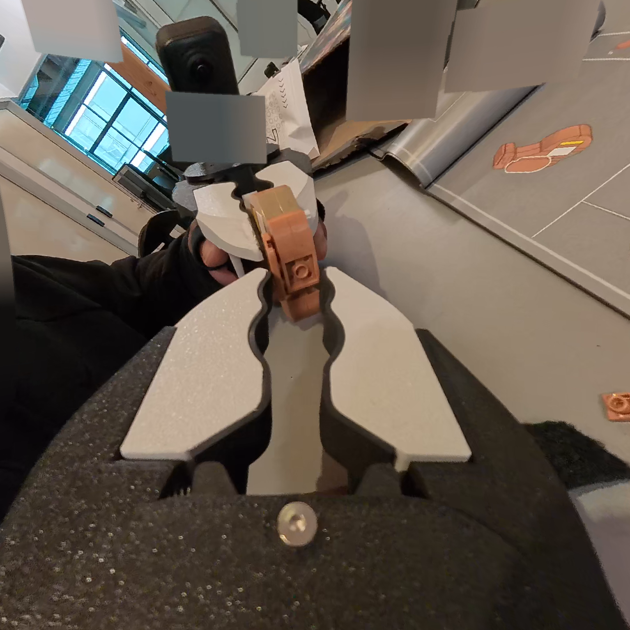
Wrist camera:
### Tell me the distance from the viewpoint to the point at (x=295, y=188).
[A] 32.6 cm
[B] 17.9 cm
[B]

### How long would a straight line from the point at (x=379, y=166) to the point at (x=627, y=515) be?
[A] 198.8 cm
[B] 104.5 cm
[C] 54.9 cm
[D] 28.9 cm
[D]

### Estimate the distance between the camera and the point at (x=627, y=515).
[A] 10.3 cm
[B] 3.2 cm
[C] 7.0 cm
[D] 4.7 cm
[A]

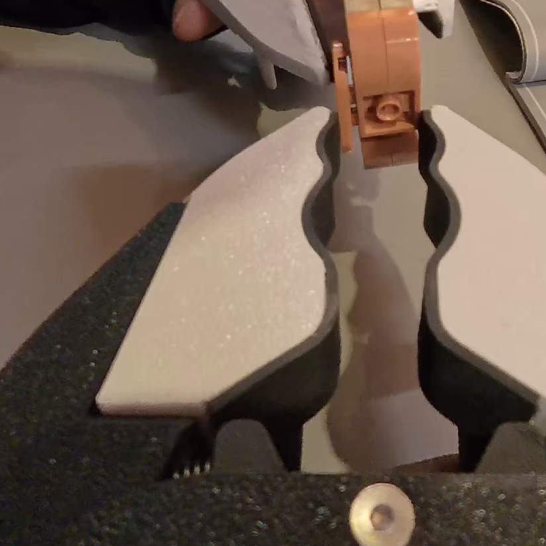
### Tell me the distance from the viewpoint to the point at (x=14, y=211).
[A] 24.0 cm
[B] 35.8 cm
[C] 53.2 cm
[A]

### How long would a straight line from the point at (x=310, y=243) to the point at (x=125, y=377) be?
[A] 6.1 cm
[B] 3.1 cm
[B]

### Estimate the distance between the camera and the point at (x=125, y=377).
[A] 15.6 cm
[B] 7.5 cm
[B]

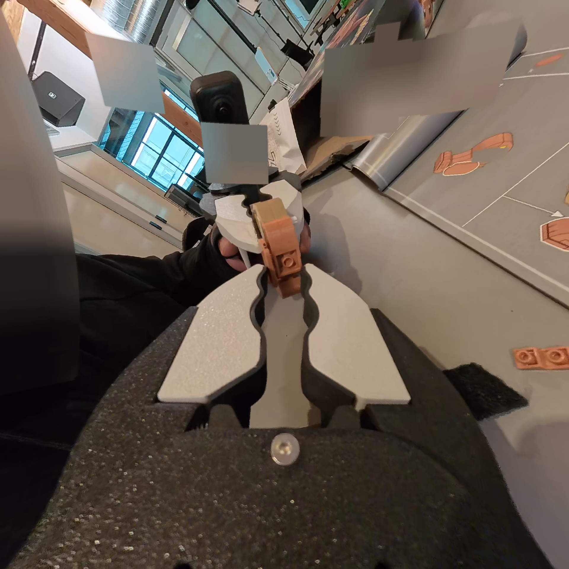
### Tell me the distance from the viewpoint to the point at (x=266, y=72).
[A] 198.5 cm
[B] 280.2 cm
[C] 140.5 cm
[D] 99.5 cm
[A]

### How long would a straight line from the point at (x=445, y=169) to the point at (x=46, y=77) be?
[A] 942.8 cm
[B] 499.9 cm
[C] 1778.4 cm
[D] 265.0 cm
[B]

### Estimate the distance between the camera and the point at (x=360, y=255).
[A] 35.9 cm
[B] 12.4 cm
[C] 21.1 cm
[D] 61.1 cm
[C]

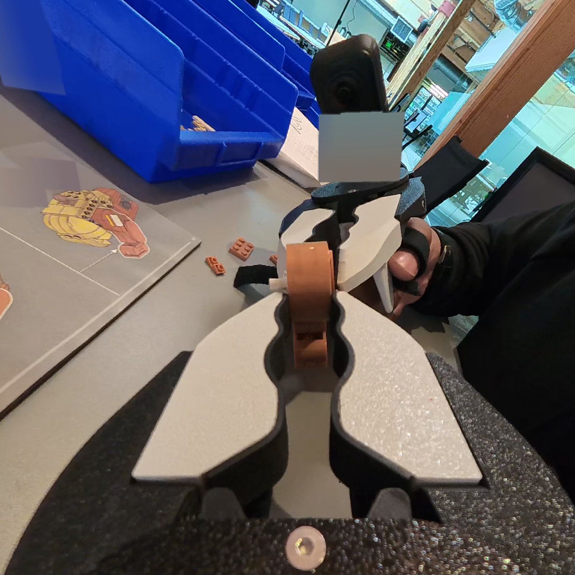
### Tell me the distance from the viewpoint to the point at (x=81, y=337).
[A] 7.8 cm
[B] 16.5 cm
[B]

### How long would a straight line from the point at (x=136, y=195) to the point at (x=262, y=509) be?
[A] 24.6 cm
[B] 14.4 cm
[A]

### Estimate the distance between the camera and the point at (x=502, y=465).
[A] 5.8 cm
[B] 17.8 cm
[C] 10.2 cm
[A]

